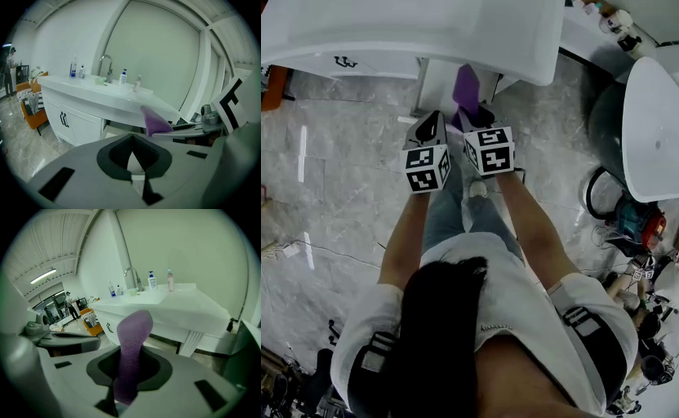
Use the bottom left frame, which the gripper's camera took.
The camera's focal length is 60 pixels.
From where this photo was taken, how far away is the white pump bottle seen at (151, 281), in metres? 0.471 metres.
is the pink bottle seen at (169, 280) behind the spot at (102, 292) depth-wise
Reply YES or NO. NO.
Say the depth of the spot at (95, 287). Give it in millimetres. 1462 millimetres.
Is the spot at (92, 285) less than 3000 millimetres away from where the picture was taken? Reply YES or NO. YES.
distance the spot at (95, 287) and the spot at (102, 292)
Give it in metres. 0.398 metres.
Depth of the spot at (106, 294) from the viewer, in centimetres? 123.1 centimetres.
